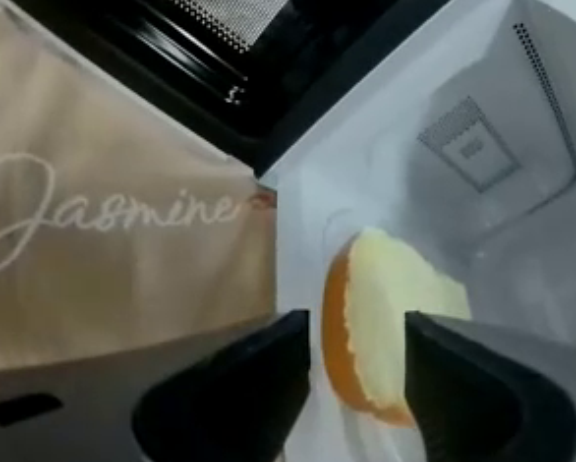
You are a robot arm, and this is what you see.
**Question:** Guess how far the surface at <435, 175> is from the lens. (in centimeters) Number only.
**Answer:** 25

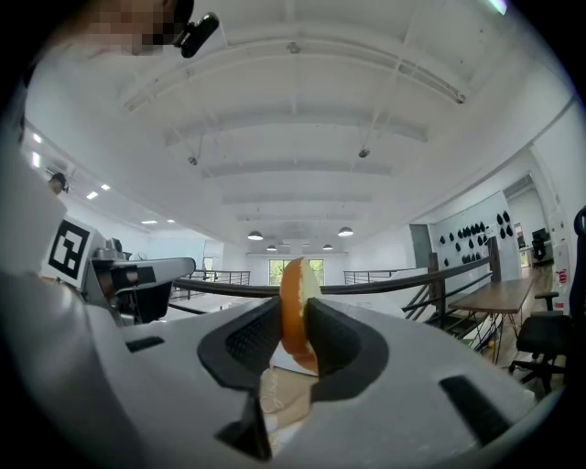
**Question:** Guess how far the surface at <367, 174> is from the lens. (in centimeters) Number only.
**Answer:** 349

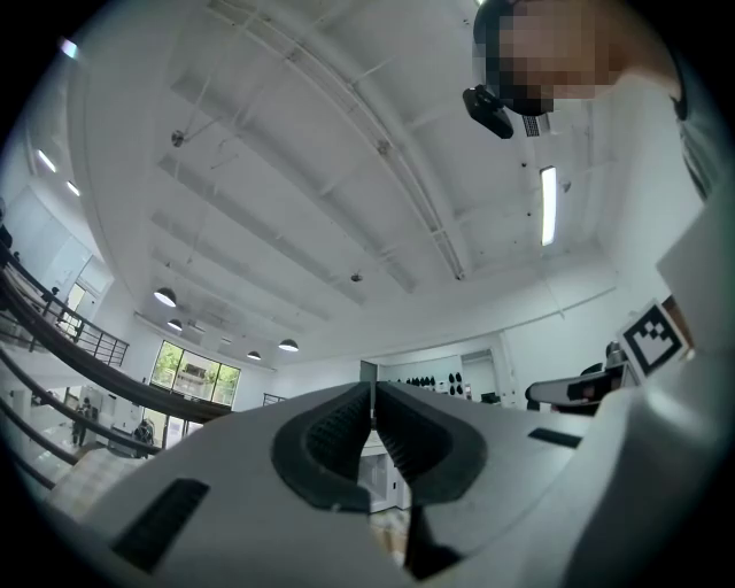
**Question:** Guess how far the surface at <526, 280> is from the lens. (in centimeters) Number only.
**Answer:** 258

